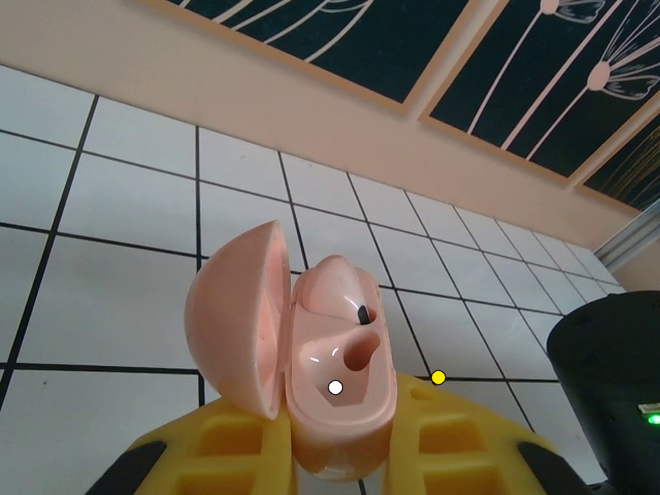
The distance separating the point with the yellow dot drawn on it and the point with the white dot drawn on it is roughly 311 mm.
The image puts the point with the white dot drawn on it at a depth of 77 mm.
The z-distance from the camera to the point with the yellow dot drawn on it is 360 mm.
